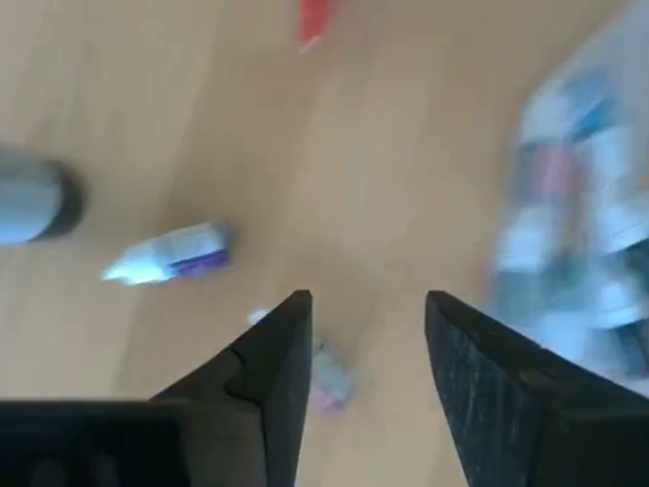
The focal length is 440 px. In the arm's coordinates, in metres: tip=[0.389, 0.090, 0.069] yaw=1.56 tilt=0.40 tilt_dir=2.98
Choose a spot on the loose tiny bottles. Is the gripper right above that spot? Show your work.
Loose tiny bottles: at (173, 254)
Going straight down, the gripper lands at: (333, 296)
Offset right in the picture ≈ -0.061 m
Offset up in the picture ≈ 0.017 m
Picture right, in the arm's axes = (cos(yaw), sin(yaw)) = (cos(1.56), sin(1.56)) = (0.011, 1.000)
Picture up, in the arm's axes = (-sin(yaw), cos(yaw)) = (-1.000, 0.011)
Move = offset right × picture right + offset up × picture up = -0.061 × (0.011, 1.000) + 0.017 × (-1.000, 0.011) = (-0.018, -0.061) m
Goal = tip + move = (0.389, 0.090) + (-0.018, -0.061) = (0.371, 0.029) m
Length of the move = √((-0.018)² + (-0.061)²) = 0.064 m
Lined up (within 0.02 m)? 0.064 ≥ 0.02, so no
